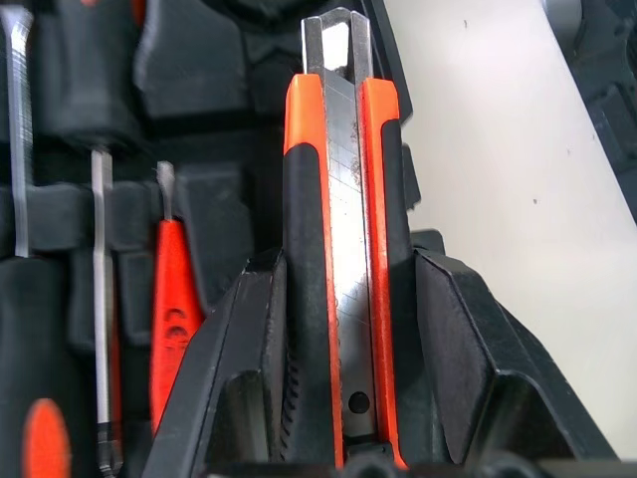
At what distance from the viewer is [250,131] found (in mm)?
134

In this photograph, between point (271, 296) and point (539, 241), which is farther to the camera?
point (539, 241)

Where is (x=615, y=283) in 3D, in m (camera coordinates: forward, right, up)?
(0.147, 0.113, -0.017)

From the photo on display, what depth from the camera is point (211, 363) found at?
0.058 m

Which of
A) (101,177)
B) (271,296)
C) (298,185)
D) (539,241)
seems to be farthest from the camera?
(539,241)

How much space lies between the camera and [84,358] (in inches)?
4.31

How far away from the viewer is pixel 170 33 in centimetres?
12.4

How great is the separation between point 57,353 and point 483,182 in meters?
0.152

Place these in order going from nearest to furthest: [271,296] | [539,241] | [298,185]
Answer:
[271,296] < [298,185] < [539,241]

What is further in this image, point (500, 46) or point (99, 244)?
point (500, 46)

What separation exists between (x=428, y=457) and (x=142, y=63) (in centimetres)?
13.4

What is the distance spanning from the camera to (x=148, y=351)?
0.369 feet

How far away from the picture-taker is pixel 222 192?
115 millimetres

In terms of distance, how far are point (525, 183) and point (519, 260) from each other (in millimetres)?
31

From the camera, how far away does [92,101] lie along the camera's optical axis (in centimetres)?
11.6

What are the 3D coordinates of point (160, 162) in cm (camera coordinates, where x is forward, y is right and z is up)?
(13.0, -5.2, 2.5)

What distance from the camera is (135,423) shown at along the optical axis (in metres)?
0.108

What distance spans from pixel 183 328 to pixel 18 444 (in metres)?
0.047

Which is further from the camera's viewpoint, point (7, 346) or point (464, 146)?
point (464, 146)

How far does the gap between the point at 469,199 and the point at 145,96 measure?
119 mm

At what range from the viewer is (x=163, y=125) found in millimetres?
127

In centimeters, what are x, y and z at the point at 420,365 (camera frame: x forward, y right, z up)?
(8.5, 2.2, -2.8)

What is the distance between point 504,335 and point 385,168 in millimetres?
49
